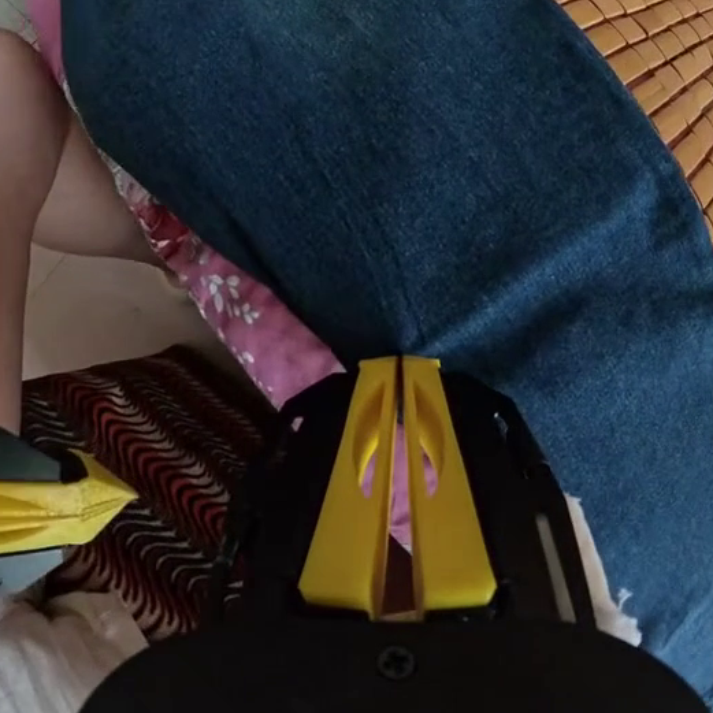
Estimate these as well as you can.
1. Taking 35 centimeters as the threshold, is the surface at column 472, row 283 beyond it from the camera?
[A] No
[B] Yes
A
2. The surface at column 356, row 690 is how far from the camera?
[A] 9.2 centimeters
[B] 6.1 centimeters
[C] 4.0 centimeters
C
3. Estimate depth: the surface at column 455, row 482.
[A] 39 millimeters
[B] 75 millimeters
B
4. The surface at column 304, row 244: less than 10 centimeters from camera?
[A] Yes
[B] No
B
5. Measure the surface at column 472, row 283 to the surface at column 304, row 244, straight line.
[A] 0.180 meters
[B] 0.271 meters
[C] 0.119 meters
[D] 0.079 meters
D
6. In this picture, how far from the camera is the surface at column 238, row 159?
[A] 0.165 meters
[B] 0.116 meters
A
